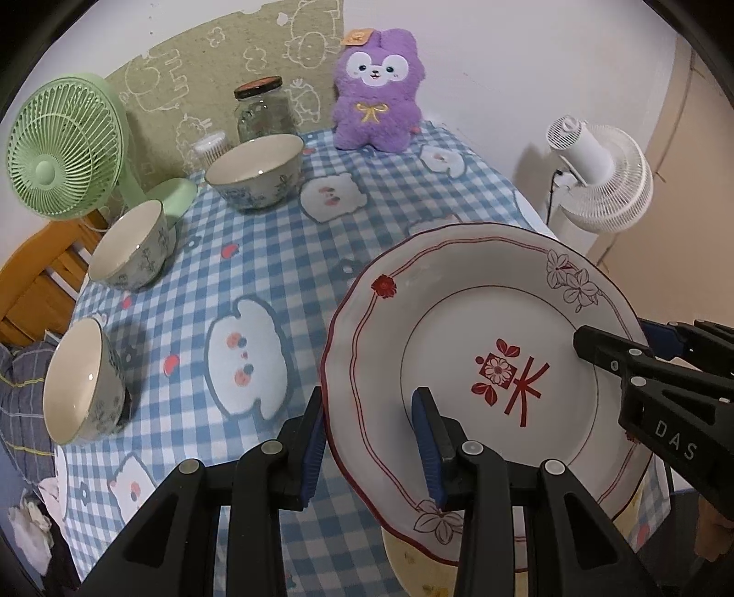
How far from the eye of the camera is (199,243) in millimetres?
296

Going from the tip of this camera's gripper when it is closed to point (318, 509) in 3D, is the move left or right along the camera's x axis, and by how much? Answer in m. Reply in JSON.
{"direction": "left", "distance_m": 0.036}

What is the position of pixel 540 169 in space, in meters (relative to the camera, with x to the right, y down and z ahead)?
(0.482, -0.429, 0.607)

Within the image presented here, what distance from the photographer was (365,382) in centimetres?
11.4

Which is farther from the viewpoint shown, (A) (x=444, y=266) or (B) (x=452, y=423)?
(A) (x=444, y=266)

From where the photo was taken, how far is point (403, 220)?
292mm

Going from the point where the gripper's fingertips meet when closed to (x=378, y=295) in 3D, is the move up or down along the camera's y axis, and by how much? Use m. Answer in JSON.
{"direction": "up", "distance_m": 0.046}

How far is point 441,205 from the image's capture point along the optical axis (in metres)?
0.31

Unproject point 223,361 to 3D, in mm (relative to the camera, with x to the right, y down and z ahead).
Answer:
(-127, 35, 219)

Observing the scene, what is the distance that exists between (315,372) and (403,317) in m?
0.10

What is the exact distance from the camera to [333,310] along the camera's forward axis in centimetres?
23.9

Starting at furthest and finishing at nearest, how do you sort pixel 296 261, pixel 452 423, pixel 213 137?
1. pixel 213 137
2. pixel 296 261
3. pixel 452 423

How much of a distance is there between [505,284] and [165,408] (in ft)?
0.94

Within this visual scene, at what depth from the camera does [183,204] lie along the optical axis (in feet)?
1.09

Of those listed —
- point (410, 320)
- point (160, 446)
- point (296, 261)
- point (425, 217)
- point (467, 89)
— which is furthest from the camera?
point (467, 89)

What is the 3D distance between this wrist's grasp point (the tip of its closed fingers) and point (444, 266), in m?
0.08

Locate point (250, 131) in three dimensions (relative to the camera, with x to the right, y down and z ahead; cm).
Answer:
(-16.9, -26.6, 30.5)

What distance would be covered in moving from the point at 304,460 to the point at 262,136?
41.2 centimetres

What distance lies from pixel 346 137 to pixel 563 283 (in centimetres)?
36.7

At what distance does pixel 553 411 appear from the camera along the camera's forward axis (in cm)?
12.0

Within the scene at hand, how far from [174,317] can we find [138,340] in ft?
0.19

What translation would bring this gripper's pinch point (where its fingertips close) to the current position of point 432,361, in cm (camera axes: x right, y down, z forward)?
(3.1, -1.5, 0.4)

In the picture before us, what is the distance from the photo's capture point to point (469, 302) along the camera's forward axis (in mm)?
148

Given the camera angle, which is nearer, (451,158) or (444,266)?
(444,266)

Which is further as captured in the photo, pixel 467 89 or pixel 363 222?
pixel 467 89

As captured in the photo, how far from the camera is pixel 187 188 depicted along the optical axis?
0.35 m
